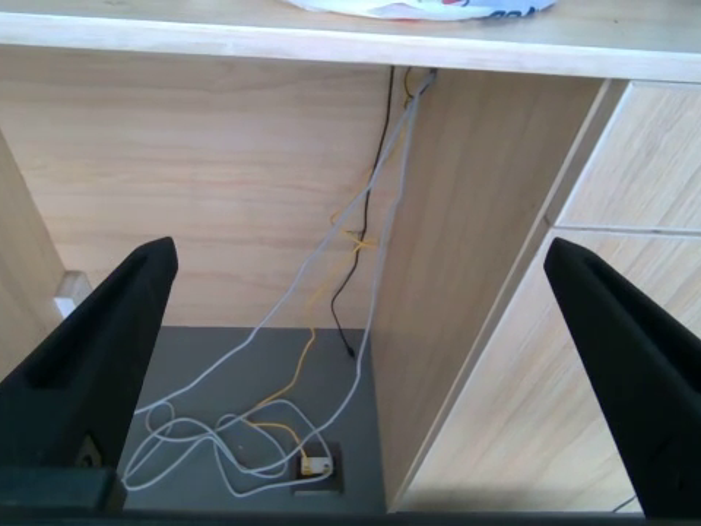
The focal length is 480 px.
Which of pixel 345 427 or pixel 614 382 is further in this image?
pixel 345 427

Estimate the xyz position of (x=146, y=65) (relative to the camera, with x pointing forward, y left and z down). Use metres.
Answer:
(0.810, 0.337, -0.326)

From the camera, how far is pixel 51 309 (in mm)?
1052

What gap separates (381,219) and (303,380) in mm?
450

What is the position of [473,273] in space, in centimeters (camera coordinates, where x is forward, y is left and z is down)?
(58.5, -14.3, 1.4)

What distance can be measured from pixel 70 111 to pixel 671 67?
2.920 ft

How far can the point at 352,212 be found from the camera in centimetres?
103.7

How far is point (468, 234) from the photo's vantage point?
60.7 cm

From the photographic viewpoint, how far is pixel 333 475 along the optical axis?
107.8 centimetres

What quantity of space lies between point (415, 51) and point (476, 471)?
0.701 metres

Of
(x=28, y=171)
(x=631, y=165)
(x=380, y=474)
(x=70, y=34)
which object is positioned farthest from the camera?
(x=380, y=474)

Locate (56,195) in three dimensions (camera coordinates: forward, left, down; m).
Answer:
(0.979, 0.596, -0.137)

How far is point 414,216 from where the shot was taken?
866mm

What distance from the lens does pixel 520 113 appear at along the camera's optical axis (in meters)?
0.476

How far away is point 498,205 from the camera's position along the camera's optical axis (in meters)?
0.523

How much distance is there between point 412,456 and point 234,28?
2.445 feet

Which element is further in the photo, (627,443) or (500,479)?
(500,479)

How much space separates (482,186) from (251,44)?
0.358 metres

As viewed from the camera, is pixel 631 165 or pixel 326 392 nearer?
pixel 631 165

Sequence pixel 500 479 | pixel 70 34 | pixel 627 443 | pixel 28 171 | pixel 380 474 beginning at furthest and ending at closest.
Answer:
pixel 380 474
pixel 28 171
pixel 500 479
pixel 70 34
pixel 627 443

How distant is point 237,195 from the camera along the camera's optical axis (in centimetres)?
100.1

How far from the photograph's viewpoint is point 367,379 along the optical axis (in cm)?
122.8

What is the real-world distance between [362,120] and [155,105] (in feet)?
1.195
